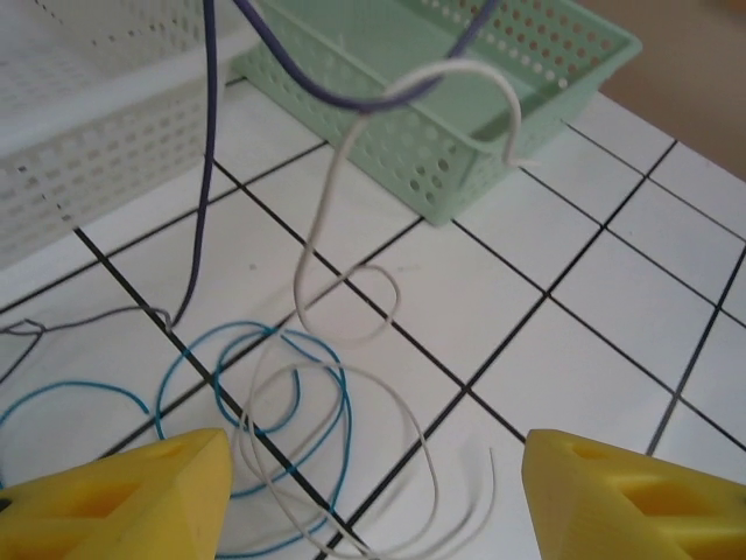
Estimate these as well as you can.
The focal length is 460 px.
Q: Do we move right or left to line up with the teal basket at column 434, row 151?
A: right
Q: With 5in more along my pointing direction, would I still be short of the teal basket at column 434, row 151? (yes/no)
A: Yes.
Q: Point the gripper at the white basket at column 105, row 90: going by the camera picture, up or down?
A: up
Q: I want to know how far the white basket at column 105, row 90 is from the camera. [inches]
A: 7.7
Q: How big is the sideways gap from the hand to the white basket at column 105, row 90, and which way, in inches?
A: left 4.5
